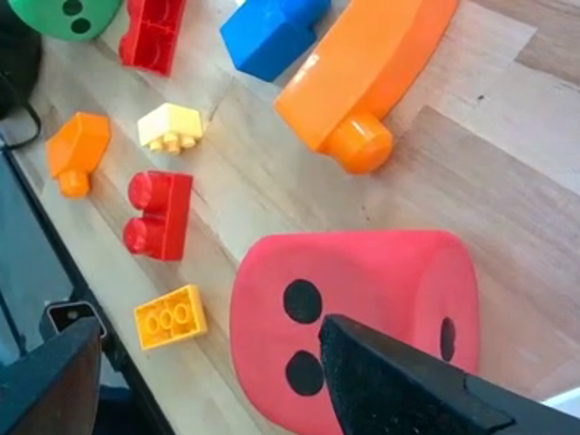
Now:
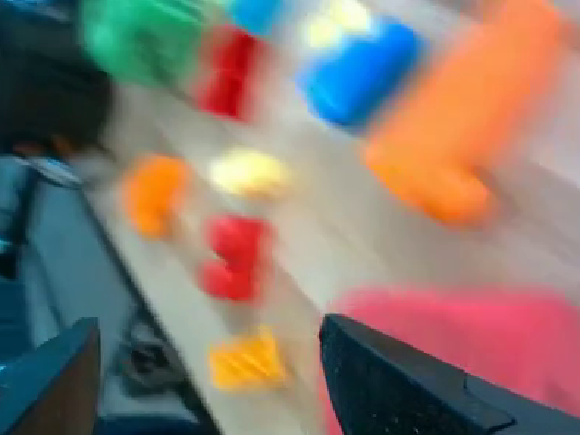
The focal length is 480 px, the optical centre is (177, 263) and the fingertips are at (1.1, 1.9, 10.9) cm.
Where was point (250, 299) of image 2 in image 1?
[172, 254]
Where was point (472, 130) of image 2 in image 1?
[375, 75]
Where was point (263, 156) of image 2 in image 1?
[185, 110]
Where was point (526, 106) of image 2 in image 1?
[426, 52]
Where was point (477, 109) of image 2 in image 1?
[381, 54]
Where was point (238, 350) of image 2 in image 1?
[163, 307]
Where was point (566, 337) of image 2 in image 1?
[452, 268]
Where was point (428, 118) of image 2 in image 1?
[336, 64]
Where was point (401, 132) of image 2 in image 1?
[315, 83]
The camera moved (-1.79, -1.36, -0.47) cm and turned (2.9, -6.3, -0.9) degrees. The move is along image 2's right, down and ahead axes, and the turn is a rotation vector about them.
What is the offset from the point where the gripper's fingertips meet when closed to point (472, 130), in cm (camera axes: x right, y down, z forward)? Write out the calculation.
Match in image 1: (375, 75)
Lens distortion: small
Without the rotation = (375, 75) rotated by (-2.9, 6.3, 0.9) degrees = (438, 97)
Parallax in x = 438 − 472 = -34 px
Pixels from centre = 438 − 177 = 261 px
Depth = (focal length × move right − pixels from centre × move ahead) ÷ parallax = (480 × (-1.79) − 261 × (-0.47)) ÷ (-34) = (-859.2 − (-122.67)) ÷ (-34) = -736.53 ÷ (-34) = 21.7 cm
Right of the camera ≈ 13.6 cm
Down from the camera ≈ -6.1 cm
From the fingertips = (right, down, depth) − fingertips = (13.6, -6.1, 21.7) − (1.1, 1.9, 10.9) = (12.5, -8.0, 10.8) cm
Between the fingers? no
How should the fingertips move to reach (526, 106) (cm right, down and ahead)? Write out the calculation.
Match in image 1: (426, 52)
Lens distortion: small
Without the rotation = (426, 52) rotated by (-2.9, 6.3, 0.9) degrees = (494, 72)
Parallax in y = 72 − 106 = -34 px
Pixels from centre = 72 − 263 = -191 px
Depth = (focal length × move down − pixels from centre × move ahead) ÷ parallax = (480 × (-1.36) − (-191) × (-0.47)) ÷ (-34) = (-652.8 − 89.77) ÷ (-34) = -742.57 ÷ (-34) = 21.8 cm
Right of the camera ≈ 16.1 cm
Down from the camera ≈ -7.2 cm
From the fingertips = (right, down, depth) − fingertips = (16.1, -7.2, 21.8) − (1.1, 1.9, 10.9) = (15.0, -9.1, 10.9) cm
Between the fingers? no
